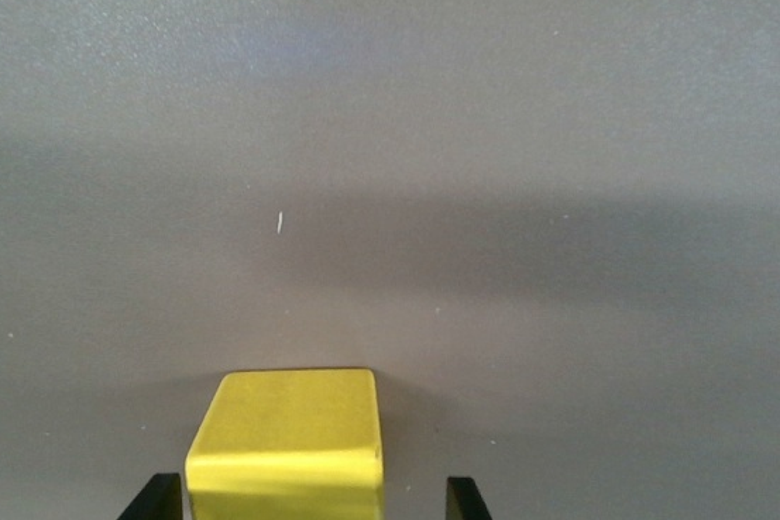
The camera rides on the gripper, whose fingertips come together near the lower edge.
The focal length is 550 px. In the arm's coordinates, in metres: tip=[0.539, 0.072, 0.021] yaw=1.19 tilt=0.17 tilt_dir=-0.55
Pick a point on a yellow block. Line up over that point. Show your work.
Yellow block: pixel (284, 465)
Where the gripper would land: (318, 498)
Offset right in the picture ≈ -0.007 m
Offset up in the picture ≈ 0.025 m
Picture right, in the arm's axes = (cos(yaw), sin(yaw)) = (cos(1.19), sin(1.19)) = (0.372, 0.928)
Picture up, in the arm's axes = (-sin(yaw), cos(yaw)) = (-0.928, 0.372)
Move = offset right × picture right + offset up × picture up = -0.007 × (0.372, 0.928) + 0.025 × (-0.928, 0.372) = (-0.026, 0.003) m
Target = tip + move = (0.539, 0.072) + (-0.026, 0.003) = (0.513, 0.075) m
Distance to move = √((-0.026)² + 0.003²) = 0.026 m
Lined up before the move (within 0.02 m)? 0.026 ≥ 0.02, so no
